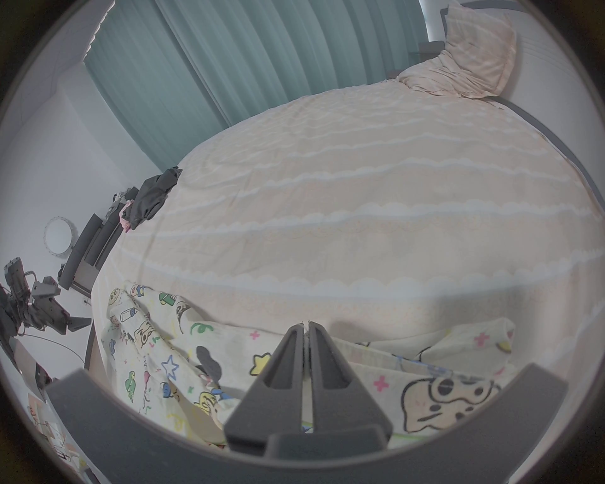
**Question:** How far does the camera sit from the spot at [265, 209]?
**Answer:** about 21 cm

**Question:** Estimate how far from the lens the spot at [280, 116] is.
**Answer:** about 58 cm

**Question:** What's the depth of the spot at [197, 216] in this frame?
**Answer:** about 28 cm

